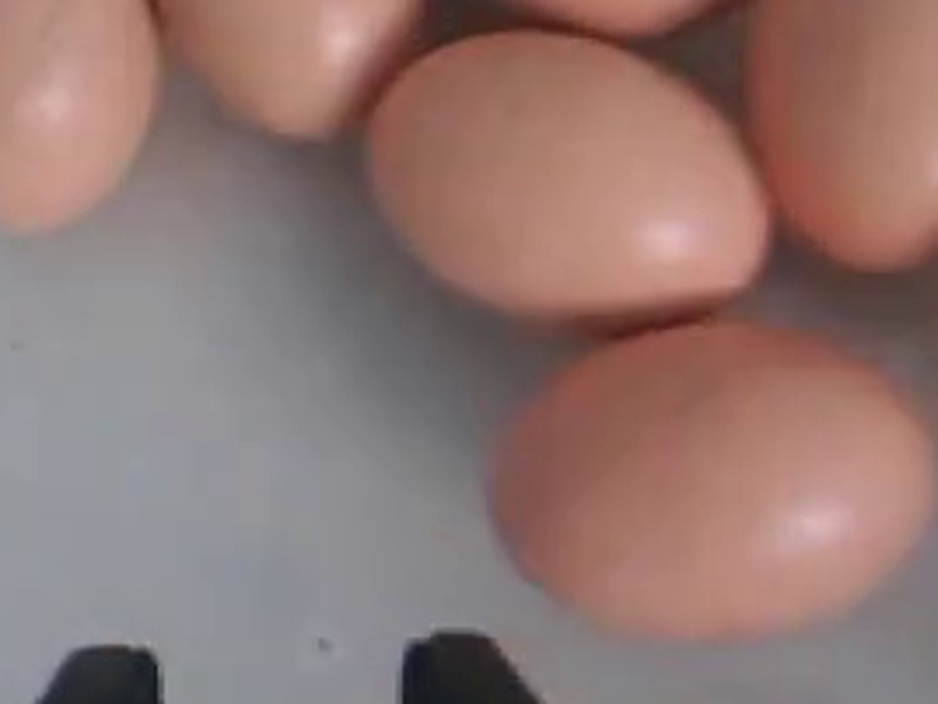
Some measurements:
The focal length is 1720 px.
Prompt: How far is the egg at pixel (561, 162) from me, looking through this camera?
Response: About 23.4 centimeters.

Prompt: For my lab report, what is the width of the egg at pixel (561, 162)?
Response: About 5.4 centimeters.

